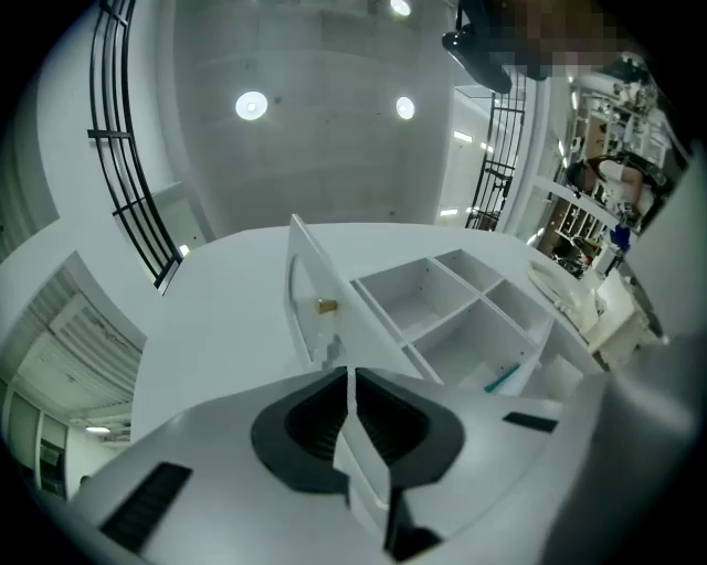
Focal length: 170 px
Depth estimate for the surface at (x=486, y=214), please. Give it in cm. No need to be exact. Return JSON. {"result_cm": 379}
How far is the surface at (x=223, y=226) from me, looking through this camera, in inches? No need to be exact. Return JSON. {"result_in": 121}
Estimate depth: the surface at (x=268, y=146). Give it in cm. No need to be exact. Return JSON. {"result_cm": 287}
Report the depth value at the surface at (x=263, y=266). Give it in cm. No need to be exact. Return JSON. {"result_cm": 122}
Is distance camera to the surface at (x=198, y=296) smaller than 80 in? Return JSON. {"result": true}
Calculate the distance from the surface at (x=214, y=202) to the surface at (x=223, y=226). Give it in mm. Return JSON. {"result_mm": 567}
